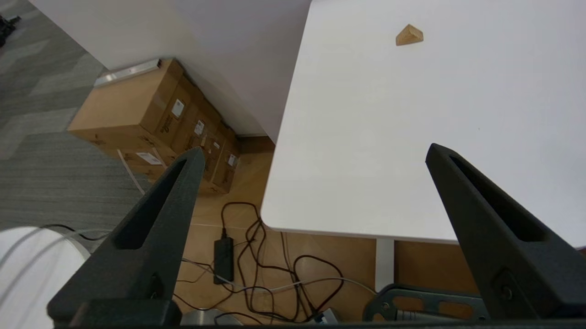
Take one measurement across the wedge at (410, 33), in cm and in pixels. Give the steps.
Actual size ≈ 4.6 cm
Endpoints: (396, 36), (422, 31)
Size in the image = √((422 − 396)² + (36 − 31)²) = 26 px
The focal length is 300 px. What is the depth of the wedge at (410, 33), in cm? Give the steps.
Distance = focal length × actual size / size in the image = 300 × 4.6 / 26 = 53.1 cm
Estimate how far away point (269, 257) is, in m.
1.26
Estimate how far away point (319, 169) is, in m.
0.48
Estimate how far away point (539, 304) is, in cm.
6.6
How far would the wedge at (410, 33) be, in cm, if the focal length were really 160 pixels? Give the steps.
Distance = focal length × actual size / size in the image = 160 × 4.6 / 26 = 28.3 cm
